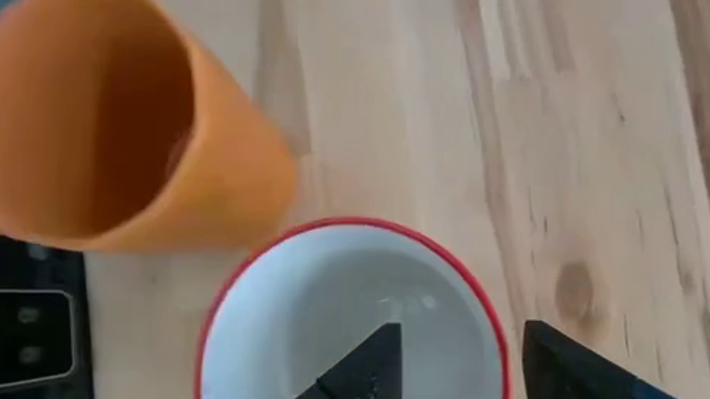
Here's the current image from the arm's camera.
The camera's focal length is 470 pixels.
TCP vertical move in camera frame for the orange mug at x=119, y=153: up
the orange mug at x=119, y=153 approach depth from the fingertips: 0.102 m
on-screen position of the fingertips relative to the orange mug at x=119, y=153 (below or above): below
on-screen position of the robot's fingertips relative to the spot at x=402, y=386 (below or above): above
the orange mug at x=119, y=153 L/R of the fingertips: left
